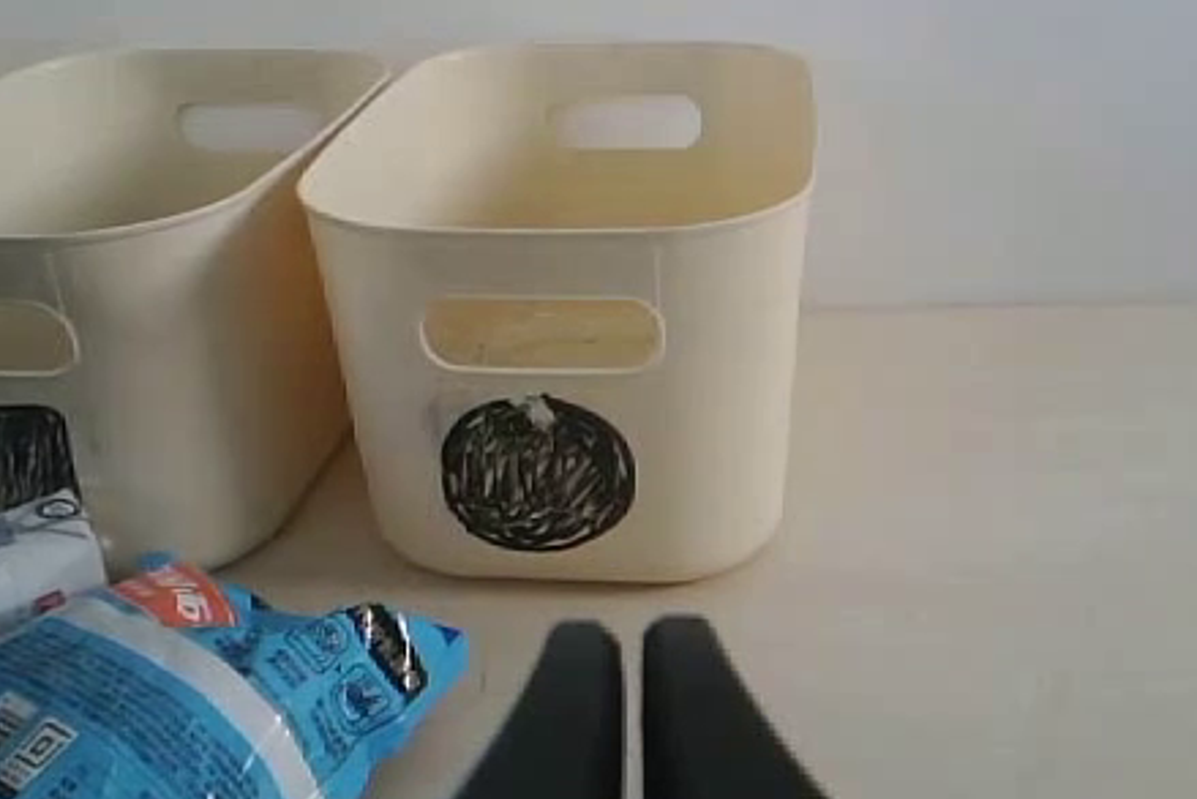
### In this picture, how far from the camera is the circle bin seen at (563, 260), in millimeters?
414 mm from the camera.

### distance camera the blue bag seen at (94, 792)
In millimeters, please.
330 mm from the camera.

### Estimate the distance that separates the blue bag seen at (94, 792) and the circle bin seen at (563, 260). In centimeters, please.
Best guess: 19.3 cm.

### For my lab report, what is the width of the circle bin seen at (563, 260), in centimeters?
Around 15.7 cm across.

